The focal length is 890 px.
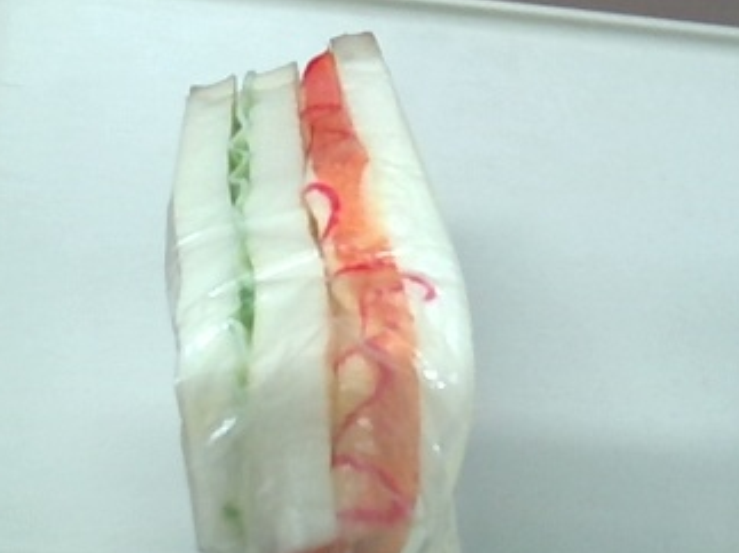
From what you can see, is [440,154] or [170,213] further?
[440,154]

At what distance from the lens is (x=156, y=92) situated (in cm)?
36.4

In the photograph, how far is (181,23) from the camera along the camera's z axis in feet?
1.189

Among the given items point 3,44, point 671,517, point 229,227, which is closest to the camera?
point 229,227

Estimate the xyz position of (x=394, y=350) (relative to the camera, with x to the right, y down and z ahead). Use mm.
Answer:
(4, 13, 150)

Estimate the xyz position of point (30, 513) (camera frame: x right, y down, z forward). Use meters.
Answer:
(-0.140, 0.098, 0.371)

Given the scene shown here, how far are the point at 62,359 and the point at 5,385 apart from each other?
25 millimetres

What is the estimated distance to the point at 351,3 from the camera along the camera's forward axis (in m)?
0.366

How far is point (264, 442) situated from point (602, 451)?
0.276 meters

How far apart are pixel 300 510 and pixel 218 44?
271 millimetres

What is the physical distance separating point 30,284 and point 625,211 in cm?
25.1

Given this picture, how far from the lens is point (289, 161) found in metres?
0.187

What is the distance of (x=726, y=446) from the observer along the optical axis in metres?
0.387

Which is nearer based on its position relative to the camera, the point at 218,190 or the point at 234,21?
the point at 218,190

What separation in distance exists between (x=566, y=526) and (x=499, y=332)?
91 mm

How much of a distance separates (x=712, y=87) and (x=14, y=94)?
29.2cm

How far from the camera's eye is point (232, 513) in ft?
0.443

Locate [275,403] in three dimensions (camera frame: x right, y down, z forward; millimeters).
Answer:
(-15, 20, 143)

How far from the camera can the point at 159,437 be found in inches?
14.68

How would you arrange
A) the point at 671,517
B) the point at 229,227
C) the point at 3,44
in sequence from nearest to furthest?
the point at 229,227
the point at 3,44
the point at 671,517

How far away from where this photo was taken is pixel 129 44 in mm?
362

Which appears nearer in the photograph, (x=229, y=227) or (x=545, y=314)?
(x=229, y=227)

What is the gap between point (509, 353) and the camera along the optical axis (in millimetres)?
379
